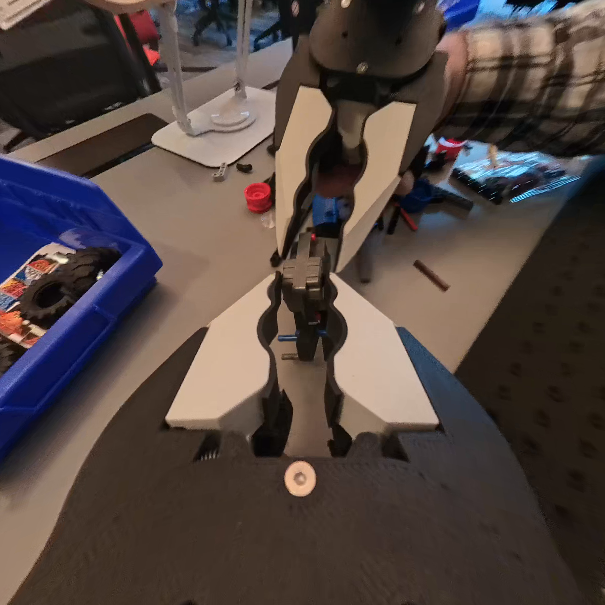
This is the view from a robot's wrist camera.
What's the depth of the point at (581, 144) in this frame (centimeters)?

22.9 centimeters

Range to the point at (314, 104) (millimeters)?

152 millimeters

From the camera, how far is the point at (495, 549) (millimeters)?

41 millimeters

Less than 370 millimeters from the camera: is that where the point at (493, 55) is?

yes

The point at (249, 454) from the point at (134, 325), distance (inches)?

9.0 inches

